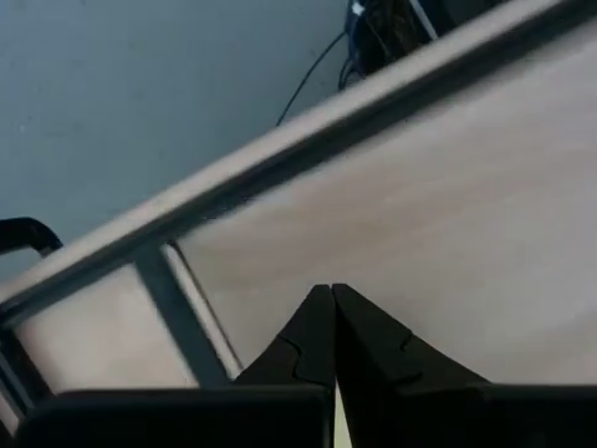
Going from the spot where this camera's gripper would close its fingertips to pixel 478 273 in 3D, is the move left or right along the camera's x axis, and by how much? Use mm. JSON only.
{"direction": "right", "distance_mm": 58}

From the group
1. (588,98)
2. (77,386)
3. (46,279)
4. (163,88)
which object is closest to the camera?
(588,98)

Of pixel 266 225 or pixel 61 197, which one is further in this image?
pixel 61 197

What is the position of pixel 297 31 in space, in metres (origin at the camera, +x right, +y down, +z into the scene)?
(-0.002, -0.463, 0.970)

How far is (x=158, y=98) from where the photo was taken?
3.398ft

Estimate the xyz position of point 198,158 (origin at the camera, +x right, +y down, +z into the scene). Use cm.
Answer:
(-25.8, -16.8, 103.1)

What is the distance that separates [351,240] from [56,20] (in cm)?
120.9

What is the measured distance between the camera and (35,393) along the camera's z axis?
31.0cm

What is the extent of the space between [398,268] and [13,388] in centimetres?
31.8

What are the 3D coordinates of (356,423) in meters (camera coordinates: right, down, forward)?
(0.012, 0.040, 0.080)

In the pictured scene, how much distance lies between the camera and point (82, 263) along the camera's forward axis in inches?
11.34

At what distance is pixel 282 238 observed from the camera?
0.491ft

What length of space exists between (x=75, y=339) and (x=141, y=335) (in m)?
0.057

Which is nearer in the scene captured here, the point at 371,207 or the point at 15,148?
the point at 371,207

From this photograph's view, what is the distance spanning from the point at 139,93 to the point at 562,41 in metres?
1.072

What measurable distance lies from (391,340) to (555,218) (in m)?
0.106

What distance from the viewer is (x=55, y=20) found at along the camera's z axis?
102.1 centimetres

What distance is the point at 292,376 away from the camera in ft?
0.197

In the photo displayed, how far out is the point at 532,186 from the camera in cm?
14.2

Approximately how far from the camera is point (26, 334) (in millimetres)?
325

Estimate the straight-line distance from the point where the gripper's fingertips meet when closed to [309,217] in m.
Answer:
0.045

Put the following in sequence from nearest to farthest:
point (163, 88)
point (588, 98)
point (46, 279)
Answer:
point (588, 98)
point (46, 279)
point (163, 88)

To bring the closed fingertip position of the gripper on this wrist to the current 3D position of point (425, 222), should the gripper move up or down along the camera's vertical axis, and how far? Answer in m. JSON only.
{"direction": "up", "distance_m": 0.021}

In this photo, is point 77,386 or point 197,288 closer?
point 197,288

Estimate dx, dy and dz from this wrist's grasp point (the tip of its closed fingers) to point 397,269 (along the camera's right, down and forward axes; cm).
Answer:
(2.9, -0.3, 4.0)

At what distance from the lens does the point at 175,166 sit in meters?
1.042

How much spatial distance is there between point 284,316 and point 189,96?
98.3cm
